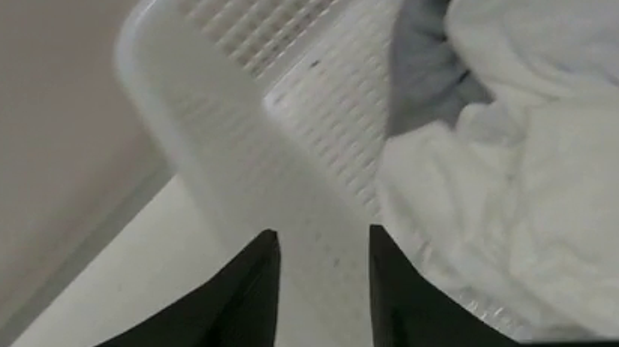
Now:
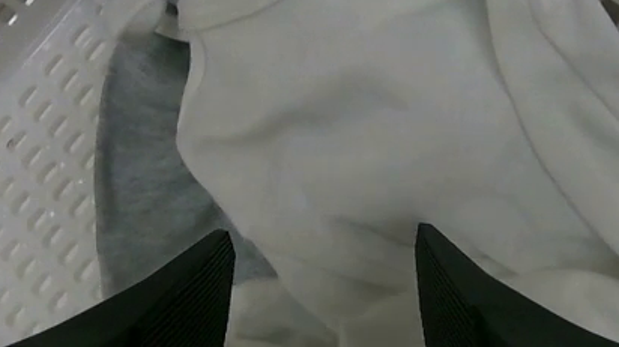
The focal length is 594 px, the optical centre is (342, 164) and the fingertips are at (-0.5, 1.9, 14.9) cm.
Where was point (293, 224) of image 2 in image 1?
[508, 61]
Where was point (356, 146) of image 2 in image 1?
[543, 18]
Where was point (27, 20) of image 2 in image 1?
out of view
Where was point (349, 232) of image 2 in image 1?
[536, 63]
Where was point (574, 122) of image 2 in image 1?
out of view
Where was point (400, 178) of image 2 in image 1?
[565, 33]
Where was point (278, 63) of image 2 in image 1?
out of view
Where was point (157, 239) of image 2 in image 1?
[421, 96]
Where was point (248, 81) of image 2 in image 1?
out of view
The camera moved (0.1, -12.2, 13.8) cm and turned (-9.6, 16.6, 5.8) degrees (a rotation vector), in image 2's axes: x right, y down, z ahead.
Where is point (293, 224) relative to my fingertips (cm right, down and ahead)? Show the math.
Match in image 1: (508, 61)
Lens distortion: small
With the camera's turn undone = (508, 61) rotated by (9.6, -16.6, -5.8) degrees = (319, -48)
Shift in y = -48 − 224 = -272 px
Pixels from centre = -48 − 164 = -212 px
Depth = (focal length × move down − pixels from centre × move ahead) ÷ shift = (594 × (-12.2) − (-212) × 13.8) ÷ (-272) = (-7246.8 − (-2925.6)) ÷ (-272) = -4321.2 ÷ (-272) = 15.9 cm
Right of the camera = (x − centre x) × depth ÷ focal length = (293 − 342) × 15.9 ÷ 594 = -1.3 cm
Down from the camera = (y − centre y) × depth ÷ focal length = (224 − 164) × 15.9 ÷ 594 = 1.6 cm
Offset = (right, down, depth) − fingertips = (-1.3, 1.6, 15.9) − (-0.5, 1.9, 14.9) = (-0.8, -0.3, 1.0) cm
Is that point where the fingertips would close? maybe
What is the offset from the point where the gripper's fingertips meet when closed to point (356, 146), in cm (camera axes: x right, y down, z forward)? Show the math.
Match in image 1: (543, 18)
Lens distortion: small
With the camera's turn undone = (543, 18) rotated by (9.6, -16.6, -5.8) degrees = (349, -94)
Shift in y = -94 − 146 = -240 px
Pixels from centre = -94 − 164 = -258 px
Depth = (focal length × move down − pixels from centre × move ahead) ÷ shift = (594 × (-12.2) − (-258) × 13.8) ÷ (-240) = (-7246.8 − (-3560.4)) ÷ (-240) = -3686.4 ÷ (-240) = 15.4 cm
Right of the camera = (x − centre x) × depth ÷ focal length = (356 − 342) × 15.4 ÷ 594 = 0.4 cm
Down from the camera = (y − centre y) × depth ÷ focal length = (146 − 164) × 15.4 ÷ 594 = -0.5 cm
Offset = (right, down, depth) − fingertips = (0.4, -0.5, 15.4) − (-0.5, 1.9, 14.9) = (0.9, -2.4, 0.5) cm
Is that point where the fingertips would close? no
